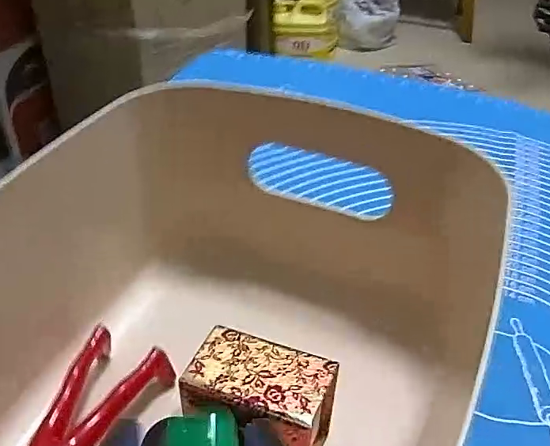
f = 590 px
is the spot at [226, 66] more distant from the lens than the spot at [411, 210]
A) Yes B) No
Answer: A) Yes
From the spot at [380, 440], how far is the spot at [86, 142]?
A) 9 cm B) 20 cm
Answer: B) 20 cm
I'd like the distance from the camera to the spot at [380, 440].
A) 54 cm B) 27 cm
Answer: B) 27 cm
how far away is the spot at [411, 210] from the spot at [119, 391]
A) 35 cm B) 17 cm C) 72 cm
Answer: B) 17 cm
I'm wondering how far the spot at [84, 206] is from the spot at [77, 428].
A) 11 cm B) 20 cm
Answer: A) 11 cm
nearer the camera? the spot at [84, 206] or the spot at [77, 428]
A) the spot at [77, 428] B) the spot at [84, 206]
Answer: A) the spot at [77, 428]
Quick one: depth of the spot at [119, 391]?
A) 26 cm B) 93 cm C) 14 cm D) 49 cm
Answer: A) 26 cm
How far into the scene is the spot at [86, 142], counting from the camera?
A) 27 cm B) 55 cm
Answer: A) 27 cm
